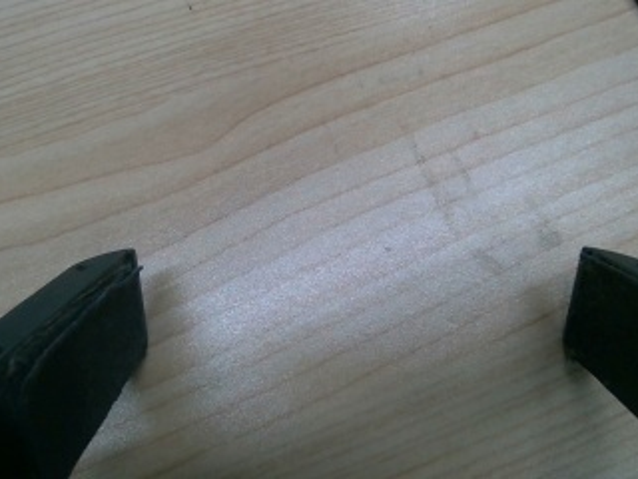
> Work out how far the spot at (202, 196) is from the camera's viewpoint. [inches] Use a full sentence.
The camera sees the spot at (202, 196) at a depth of 4.3 in.
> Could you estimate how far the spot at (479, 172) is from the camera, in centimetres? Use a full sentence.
The z-distance from the camera to the spot at (479, 172) is 11.0 cm.
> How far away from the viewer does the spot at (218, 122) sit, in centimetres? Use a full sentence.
Looking through the camera, the spot at (218, 122) is about 11.4 cm away.
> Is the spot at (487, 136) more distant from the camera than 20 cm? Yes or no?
No
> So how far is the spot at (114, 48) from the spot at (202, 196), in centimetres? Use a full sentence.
From the spot at (114, 48) to the spot at (202, 196) it is 5.3 cm.
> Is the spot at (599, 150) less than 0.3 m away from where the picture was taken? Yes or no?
Yes
